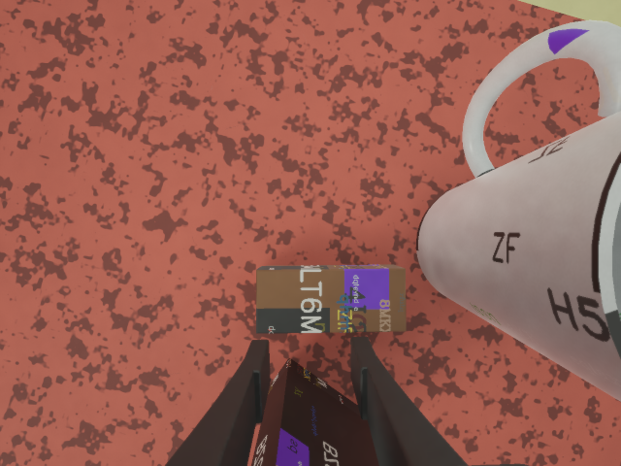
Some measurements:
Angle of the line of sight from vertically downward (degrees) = 1
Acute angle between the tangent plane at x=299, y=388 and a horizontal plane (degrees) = 90
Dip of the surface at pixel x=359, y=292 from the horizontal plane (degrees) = 0
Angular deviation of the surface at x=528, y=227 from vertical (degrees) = 4
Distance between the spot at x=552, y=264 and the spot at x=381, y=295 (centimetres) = 9.5
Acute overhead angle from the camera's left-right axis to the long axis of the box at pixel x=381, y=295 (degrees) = 0
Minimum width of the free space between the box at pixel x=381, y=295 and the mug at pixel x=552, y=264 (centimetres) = 1.5
